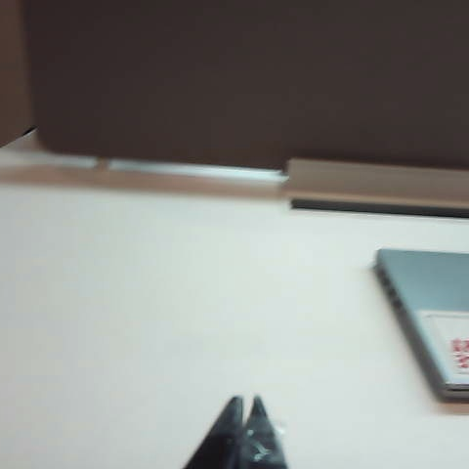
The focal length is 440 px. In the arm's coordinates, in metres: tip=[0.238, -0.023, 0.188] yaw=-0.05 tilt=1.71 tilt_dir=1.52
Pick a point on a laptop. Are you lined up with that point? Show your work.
Laptop: at (457, 283)
Going straight down, the gripper lands: below the picture
Error right in the picture ≈ 0.201 m
Error up in the picture ≈ 0.356 m
Picture right, in the arm's axes = (cos(yaw), sin(yaw)) = (cos(-0.05), sin(-0.05)) = (0.999, -0.050)
Picture up, in the arm's axes = (-sin(yaw), cos(yaw)) = (0.050, 0.999)
Move = error right · picture right + error up · picture up = 0.201 · (0.999, -0.050) + 0.356 · (0.050, 0.999) = (0.219, 0.346) m
Goal = tip + move = (0.238, -0.023) + (0.219, 0.346) = (0.457, 0.323) m
Length of the move = √(0.219² + 0.346²) = 0.409 m
Lined up (within 0.02 m)? 0.409 ≥ 0.02, so no
